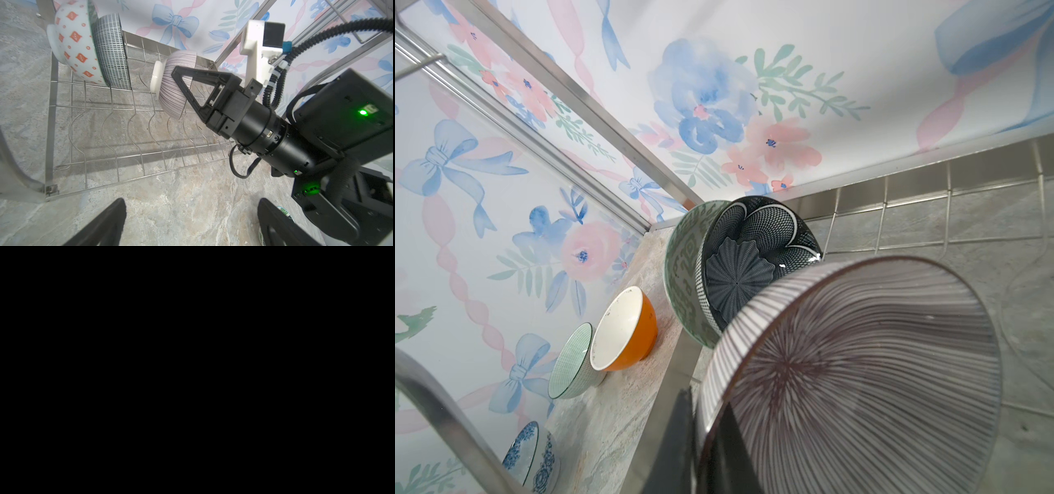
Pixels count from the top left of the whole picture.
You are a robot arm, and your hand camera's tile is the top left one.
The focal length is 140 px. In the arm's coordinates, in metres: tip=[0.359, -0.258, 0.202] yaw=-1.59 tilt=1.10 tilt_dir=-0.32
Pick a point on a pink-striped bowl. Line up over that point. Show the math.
Pink-striped bowl: at (172, 85)
Where the gripper would land: (135, 212)
Offset right in the picture: about -0.009 m, ignoring height (the point only appears right of the landing spot because of the viewpoint)
Offset up in the picture: about 0.144 m
Picture right, in the arm's axes = (cos(yaw), sin(yaw)) = (cos(-1.59), sin(-1.59)) = (-0.019, -1.000)
Picture up, in the arm's axes = (-sin(yaw), cos(yaw)) = (1.000, -0.019)
Move = offset right * picture right + offset up * picture up = -0.009 * (-0.019, -1.000) + 0.144 * (1.000, -0.019) = (0.144, 0.006) m
Target = tip + move = (0.359, -0.258) + (0.144, 0.006) = (0.503, -0.252) m
Distance to move = sqrt(0.144^2 + 0.006^2) = 0.144 m
Already lined up (within 0.02 m)? 0.144 >= 0.02, so no
